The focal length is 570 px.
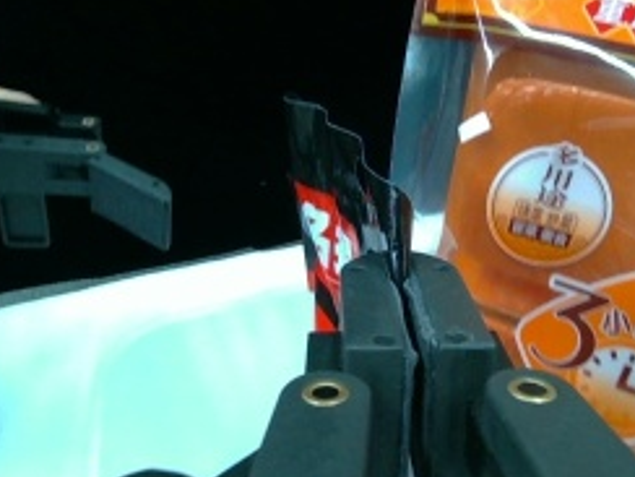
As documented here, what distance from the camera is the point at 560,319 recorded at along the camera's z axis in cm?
17.0

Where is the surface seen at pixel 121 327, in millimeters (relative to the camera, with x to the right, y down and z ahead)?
(-118, 54, 346)

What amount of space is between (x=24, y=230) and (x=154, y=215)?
6.8 centimetres

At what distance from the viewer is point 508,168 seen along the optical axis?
167 mm

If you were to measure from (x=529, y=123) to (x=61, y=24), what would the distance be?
2.854ft

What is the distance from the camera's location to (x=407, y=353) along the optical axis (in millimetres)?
81

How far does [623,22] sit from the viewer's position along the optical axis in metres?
0.15

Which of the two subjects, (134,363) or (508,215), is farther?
(134,363)

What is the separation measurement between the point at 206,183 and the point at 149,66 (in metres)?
0.22

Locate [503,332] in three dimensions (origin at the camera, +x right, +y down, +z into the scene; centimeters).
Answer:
(6.1, 3.1, 18.2)

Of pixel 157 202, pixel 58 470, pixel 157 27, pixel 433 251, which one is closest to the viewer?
pixel 433 251

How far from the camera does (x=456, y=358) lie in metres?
0.08

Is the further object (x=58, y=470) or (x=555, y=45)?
(x=58, y=470)

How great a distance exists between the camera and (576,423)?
6.3 cm

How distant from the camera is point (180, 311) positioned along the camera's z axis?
34.9cm

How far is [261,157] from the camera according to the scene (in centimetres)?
104.9

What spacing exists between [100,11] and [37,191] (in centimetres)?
71.8

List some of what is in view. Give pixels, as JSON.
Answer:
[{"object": "smaller black-and-red packet", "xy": [339, 194]}]
